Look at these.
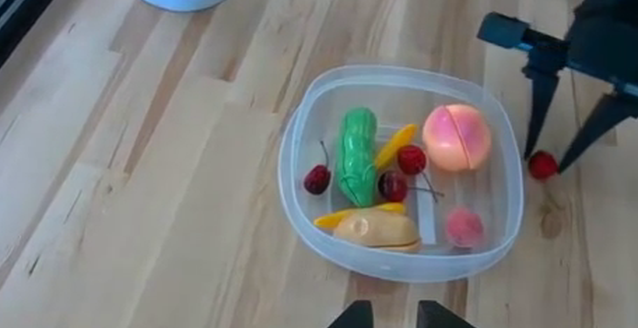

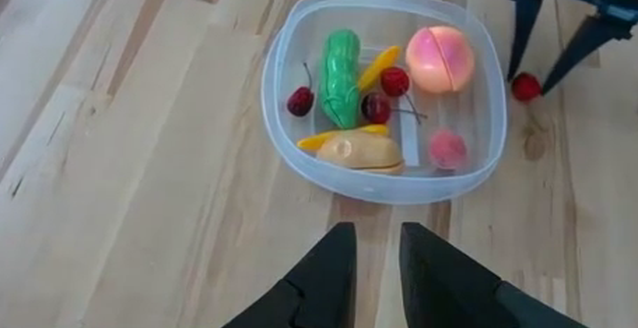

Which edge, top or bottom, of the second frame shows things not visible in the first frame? bottom
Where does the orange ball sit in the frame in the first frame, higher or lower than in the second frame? lower
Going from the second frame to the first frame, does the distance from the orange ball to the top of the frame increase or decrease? increase
